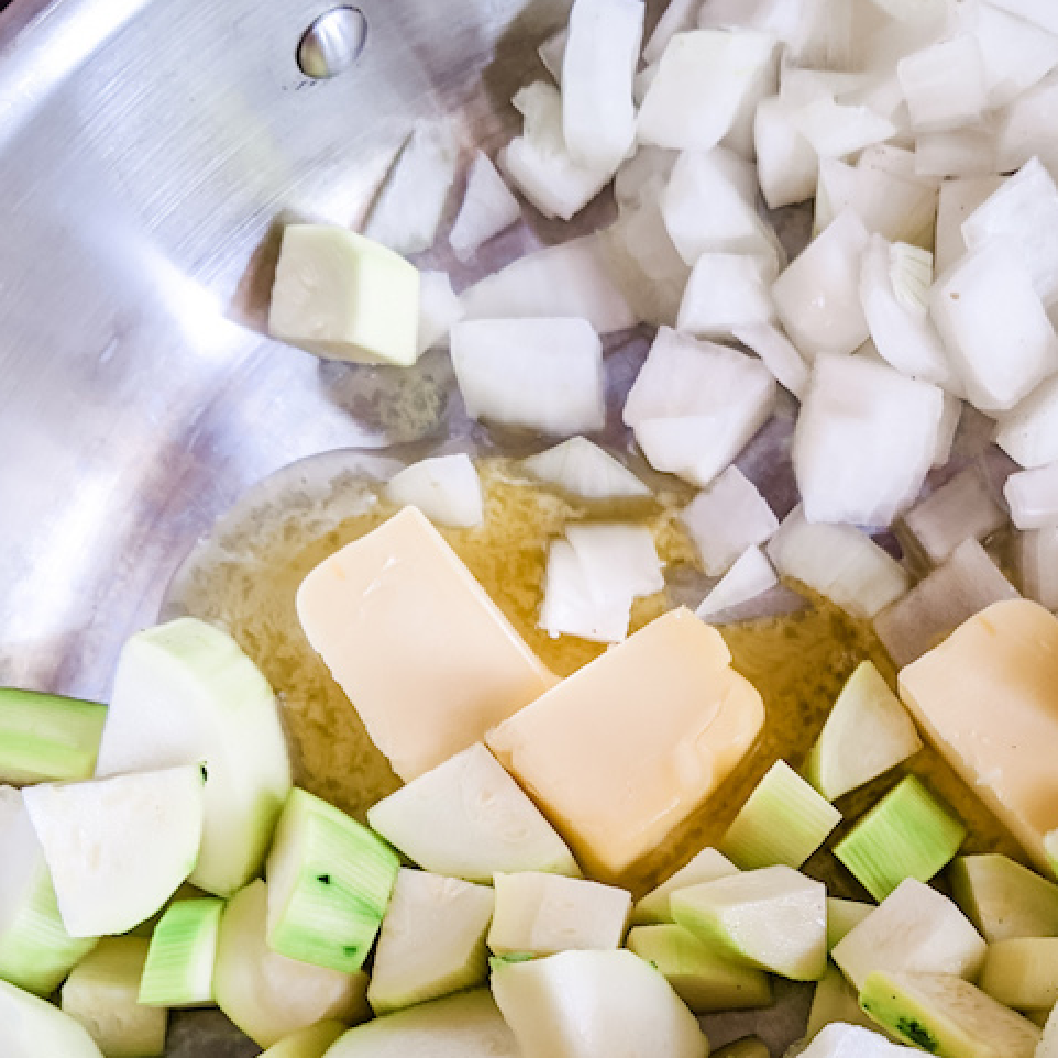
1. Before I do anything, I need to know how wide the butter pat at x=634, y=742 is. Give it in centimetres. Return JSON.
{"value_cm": 2.3}
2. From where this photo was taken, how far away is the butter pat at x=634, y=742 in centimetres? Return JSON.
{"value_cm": 27.2}
